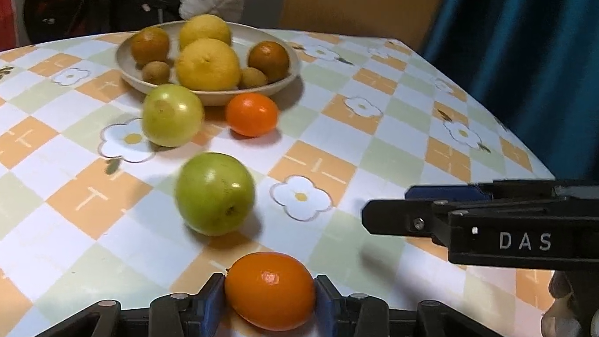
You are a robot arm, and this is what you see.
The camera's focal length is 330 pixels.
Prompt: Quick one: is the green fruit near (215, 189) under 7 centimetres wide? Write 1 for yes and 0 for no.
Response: 1

